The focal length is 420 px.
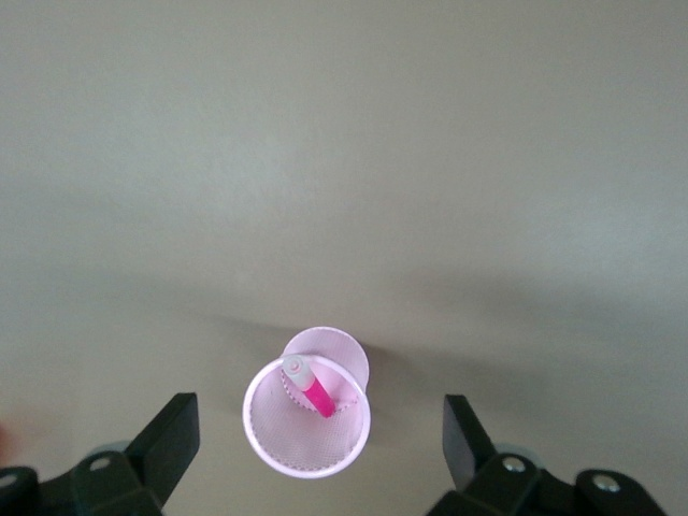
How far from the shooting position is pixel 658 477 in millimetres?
372

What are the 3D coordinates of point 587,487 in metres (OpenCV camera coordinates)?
(0.055, 0.052, 0.095)

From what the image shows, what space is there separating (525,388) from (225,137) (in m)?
0.352

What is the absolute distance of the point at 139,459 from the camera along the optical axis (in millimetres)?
114

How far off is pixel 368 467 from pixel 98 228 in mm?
340

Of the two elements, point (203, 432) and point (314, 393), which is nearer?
point (314, 393)

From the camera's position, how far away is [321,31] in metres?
0.358

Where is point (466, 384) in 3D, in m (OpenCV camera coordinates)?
(0.108, 0.111, 0.377)

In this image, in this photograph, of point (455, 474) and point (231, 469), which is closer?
point (455, 474)

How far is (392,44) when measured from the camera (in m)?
0.355

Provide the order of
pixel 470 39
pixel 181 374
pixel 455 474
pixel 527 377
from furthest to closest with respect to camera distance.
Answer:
pixel 181 374 → pixel 527 377 → pixel 470 39 → pixel 455 474

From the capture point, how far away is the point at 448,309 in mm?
372

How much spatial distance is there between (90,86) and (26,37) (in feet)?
0.239

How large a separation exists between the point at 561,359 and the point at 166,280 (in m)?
0.368

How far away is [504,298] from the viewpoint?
36.8 cm

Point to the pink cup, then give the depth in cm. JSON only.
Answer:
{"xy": [306, 432], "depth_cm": 34.6}

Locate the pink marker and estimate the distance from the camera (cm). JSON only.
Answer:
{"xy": [313, 389], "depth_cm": 31.1}

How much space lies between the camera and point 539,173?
356 mm

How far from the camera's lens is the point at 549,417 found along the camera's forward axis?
374mm
